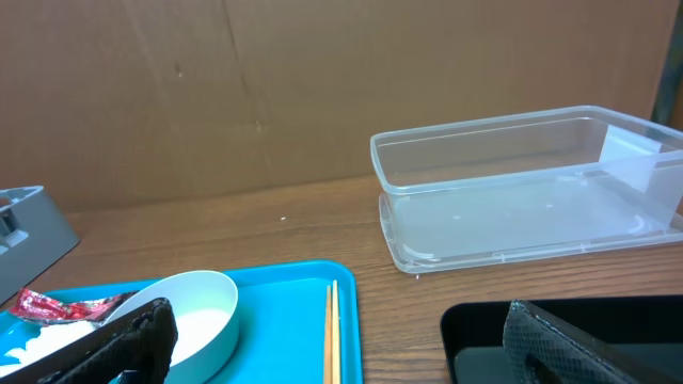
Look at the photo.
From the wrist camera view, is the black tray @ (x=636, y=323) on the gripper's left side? No.
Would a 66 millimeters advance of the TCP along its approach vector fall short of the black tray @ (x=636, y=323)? Yes.
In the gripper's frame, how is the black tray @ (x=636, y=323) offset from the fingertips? Right 222 millimeters, then down 126 millimeters, then forward 122 millimeters.
